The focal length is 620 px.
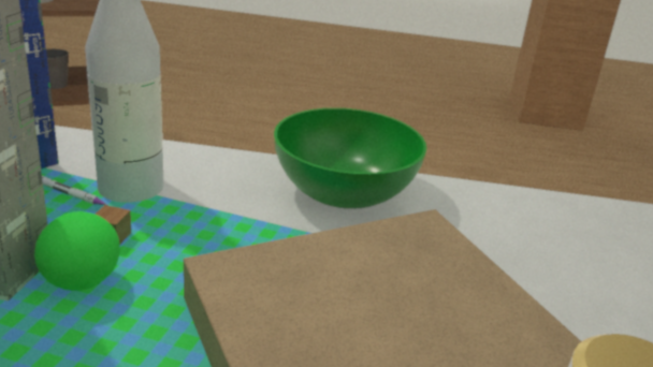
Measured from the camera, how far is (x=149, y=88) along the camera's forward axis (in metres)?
0.541

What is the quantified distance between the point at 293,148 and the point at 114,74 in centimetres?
19.4

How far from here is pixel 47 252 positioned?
0.440m

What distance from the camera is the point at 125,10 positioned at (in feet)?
1.671

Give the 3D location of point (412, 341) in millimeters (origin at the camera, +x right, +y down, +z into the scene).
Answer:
(55, 100, 397)

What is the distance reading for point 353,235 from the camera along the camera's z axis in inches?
19.53

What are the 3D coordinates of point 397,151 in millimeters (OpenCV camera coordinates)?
(75, -33, 648)

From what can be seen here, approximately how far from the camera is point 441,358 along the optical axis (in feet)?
1.265

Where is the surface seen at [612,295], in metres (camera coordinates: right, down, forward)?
(0.239, 0.094, 0.516)

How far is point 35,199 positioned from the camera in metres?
0.462

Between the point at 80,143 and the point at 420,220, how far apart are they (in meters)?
0.381

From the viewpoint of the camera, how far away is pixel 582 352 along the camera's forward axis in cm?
26.1

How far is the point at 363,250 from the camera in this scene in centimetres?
47.9

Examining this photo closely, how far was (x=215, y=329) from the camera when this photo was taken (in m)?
0.393
